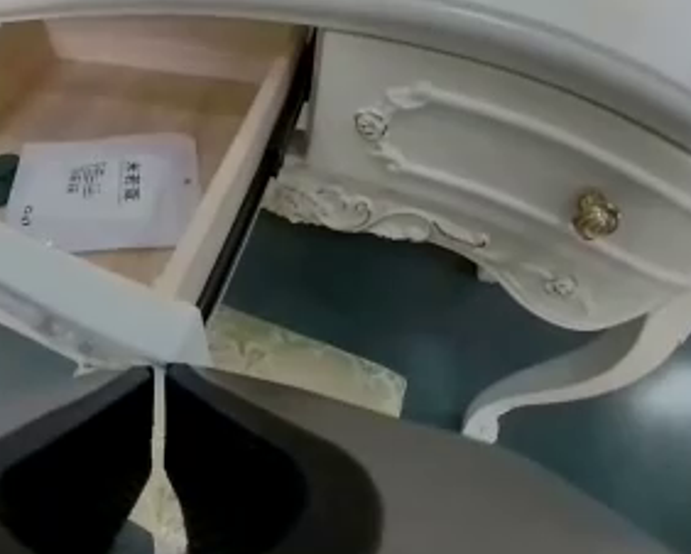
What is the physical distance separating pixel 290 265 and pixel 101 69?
2.174 feet

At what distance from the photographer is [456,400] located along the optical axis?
2.821ft

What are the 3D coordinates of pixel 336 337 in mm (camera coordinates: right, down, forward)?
(-16, 131, 867)

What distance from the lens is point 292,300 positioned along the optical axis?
880 mm

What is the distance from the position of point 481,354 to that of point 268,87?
845mm

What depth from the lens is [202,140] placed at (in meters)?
0.271

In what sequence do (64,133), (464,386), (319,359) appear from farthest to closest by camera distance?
(464,386) → (319,359) → (64,133)

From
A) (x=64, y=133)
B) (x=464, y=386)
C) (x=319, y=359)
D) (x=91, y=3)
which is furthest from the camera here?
(x=464, y=386)

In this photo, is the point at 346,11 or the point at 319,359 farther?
the point at 319,359

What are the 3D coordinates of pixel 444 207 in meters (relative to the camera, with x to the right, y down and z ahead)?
(0.079, -0.052, 0.307)

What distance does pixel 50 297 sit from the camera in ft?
0.327

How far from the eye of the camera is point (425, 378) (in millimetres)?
867

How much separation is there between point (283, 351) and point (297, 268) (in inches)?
20.22

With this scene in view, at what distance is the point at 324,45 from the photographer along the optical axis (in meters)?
0.206

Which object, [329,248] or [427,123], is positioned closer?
[427,123]

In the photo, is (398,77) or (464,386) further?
(464,386)

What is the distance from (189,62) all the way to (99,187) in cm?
15.7

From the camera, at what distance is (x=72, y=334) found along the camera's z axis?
0.106m

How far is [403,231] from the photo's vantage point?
348 mm

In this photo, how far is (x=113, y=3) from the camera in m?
0.161

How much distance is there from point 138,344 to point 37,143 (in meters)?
0.267

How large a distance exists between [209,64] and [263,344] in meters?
0.295

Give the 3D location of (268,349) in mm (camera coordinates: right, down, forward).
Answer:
(-79, 80, 409)
